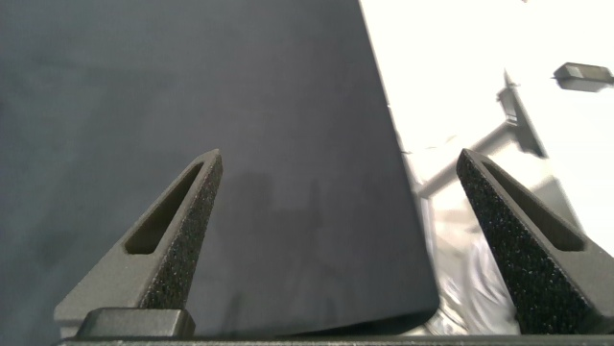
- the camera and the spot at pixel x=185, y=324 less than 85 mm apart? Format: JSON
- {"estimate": true}
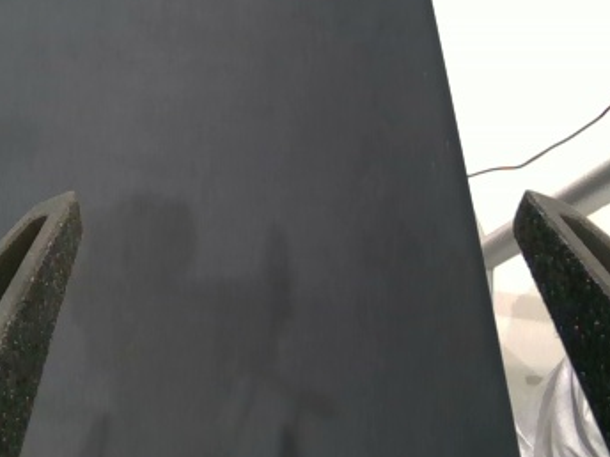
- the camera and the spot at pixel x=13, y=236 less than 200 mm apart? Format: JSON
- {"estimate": true}
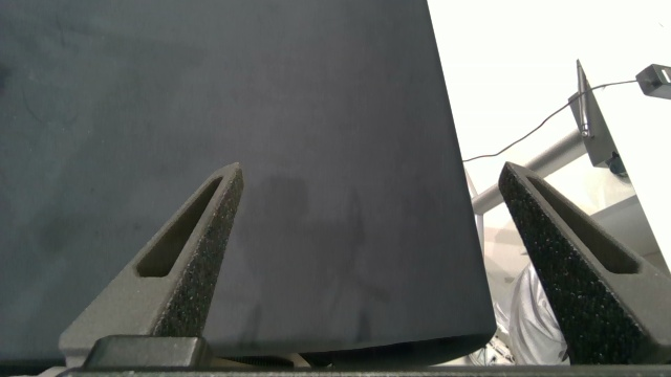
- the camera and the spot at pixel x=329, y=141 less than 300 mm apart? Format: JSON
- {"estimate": false}
